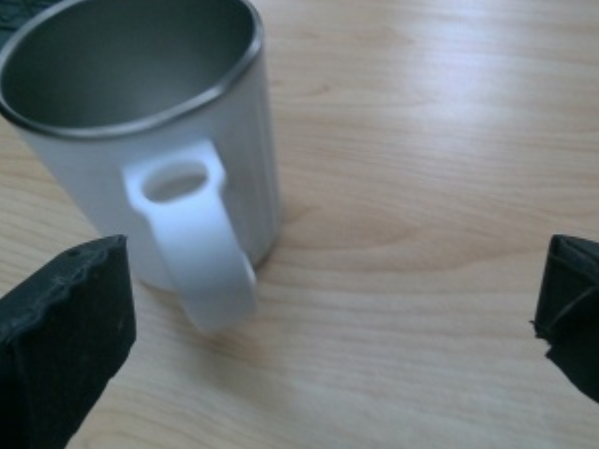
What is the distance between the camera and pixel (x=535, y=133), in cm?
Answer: Looking through the camera, pixel (x=535, y=133) is about 24 cm away.
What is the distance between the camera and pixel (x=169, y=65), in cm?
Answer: Looking through the camera, pixel (x=169, y=65) is about 18 cm away.
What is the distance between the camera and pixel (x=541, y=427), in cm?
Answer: Looking through the camera, pixel (x=541, y=427) is about 16 cm away.
